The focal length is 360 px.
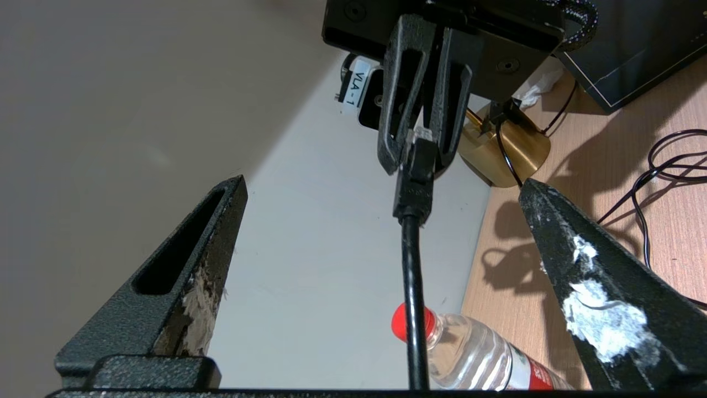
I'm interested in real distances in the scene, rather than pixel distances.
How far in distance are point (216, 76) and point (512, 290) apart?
1.611ft

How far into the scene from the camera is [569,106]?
0.640 meters

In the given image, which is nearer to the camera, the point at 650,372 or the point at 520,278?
the point at 650,372

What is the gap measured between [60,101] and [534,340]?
0.579 meters

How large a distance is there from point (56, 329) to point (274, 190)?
0.804 ft

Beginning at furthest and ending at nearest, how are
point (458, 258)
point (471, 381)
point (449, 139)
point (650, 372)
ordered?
point (458, 258) → point (471, 381) → point (449, 139) → point (650, 372)

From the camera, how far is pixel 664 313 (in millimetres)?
72

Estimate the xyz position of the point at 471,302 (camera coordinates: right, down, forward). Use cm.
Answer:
(18.7, 15.5, 56.1)

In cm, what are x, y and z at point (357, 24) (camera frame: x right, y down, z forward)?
(0.2, -8.6, 17.2)

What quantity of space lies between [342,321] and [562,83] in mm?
614

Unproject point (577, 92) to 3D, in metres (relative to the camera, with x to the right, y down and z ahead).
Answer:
(0.402, -0.198, 0.633)

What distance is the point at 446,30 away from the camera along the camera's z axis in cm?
15.0

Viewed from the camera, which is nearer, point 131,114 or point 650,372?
point 650,372

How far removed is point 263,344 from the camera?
0.386m

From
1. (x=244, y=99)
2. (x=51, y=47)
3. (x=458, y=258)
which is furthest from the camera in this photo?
(x=458, y=258)

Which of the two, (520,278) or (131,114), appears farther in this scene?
(520,278)

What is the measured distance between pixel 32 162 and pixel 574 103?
76.4cm

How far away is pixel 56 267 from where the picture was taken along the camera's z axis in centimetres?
31.4

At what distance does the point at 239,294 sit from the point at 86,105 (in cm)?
25.0

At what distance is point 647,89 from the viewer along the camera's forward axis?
1.675ft

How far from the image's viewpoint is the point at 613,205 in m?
0.450

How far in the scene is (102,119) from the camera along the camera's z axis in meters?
0.369

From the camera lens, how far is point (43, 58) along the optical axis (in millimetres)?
356
